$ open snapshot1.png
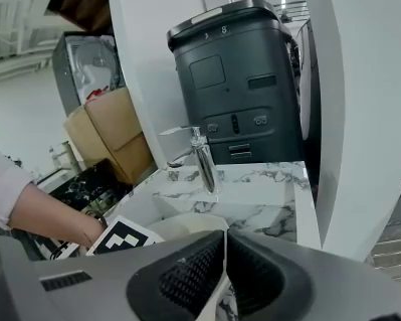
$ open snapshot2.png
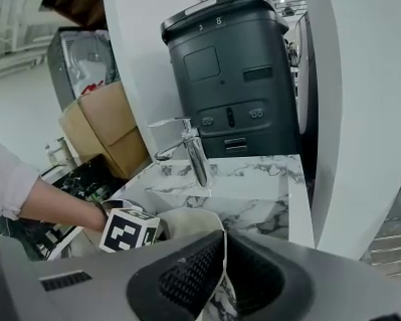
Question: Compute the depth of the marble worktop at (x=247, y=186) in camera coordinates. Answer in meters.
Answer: 0.331 meters

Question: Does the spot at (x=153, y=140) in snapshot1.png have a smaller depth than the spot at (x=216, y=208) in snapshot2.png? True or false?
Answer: false

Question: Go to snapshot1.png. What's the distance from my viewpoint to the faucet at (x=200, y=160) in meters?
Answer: 0.351 meters

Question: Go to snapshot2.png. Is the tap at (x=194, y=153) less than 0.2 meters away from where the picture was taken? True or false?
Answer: false

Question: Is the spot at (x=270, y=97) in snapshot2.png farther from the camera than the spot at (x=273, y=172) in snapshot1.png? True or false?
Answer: true

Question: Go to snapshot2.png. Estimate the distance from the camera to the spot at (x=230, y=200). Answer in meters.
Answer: 0.319 meters

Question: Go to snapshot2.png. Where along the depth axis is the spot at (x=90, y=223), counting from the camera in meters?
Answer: 0.220 meters

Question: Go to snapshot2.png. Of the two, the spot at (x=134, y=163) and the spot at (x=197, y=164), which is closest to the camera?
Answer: the spot at (x=197, y=164)

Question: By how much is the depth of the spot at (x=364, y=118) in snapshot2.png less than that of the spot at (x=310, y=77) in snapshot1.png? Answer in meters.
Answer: 0.515 meters

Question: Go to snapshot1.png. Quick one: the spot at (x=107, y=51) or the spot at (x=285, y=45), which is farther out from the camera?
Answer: the spot at (x=107, y=51)

